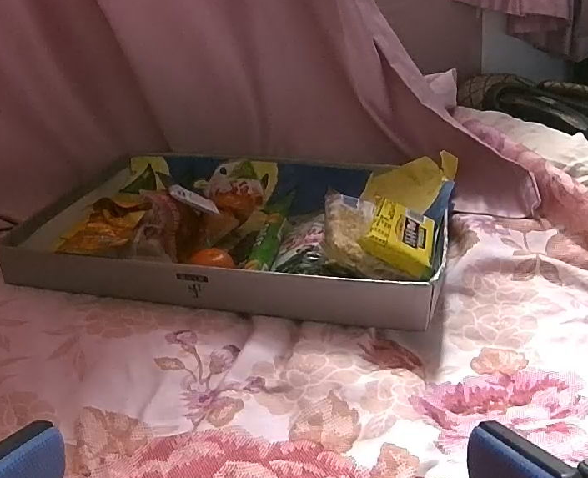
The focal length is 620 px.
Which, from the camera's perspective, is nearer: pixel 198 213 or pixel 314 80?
pixel 198 213

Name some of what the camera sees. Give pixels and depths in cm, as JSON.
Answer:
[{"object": "orange chip bag", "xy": [101, 228], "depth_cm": 47.7}, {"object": "shallow grey cardboard box", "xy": [218, 290], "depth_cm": 43.3}, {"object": "noodle pack", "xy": [343, 223], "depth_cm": 47.0}, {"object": "green stick pack", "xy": [265, 242], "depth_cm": 48.9}, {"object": "yellow packet", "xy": [405, 229], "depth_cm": 46.4}]

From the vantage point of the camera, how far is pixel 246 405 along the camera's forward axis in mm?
355

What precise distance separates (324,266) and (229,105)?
27.7 cm

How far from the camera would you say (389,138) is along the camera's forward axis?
64.1cm

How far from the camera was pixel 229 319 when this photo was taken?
432mm

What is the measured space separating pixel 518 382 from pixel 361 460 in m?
0.13

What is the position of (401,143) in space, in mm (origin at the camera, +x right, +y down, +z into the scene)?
(112, -100, 638)

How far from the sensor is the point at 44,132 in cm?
62.9

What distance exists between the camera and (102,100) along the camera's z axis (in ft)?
2.14

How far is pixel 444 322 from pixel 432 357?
0.04 m

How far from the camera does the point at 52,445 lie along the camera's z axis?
0.12 metres

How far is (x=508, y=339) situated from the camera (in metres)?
0.41

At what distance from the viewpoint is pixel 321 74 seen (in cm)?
64.0

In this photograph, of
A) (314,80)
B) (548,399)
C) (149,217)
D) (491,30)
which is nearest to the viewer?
(548,399)

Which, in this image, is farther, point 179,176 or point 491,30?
point 491,30

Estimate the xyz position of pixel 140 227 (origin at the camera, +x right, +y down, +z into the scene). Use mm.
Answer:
(-123, -10, 490)

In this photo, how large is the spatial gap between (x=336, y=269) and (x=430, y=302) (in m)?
0.08
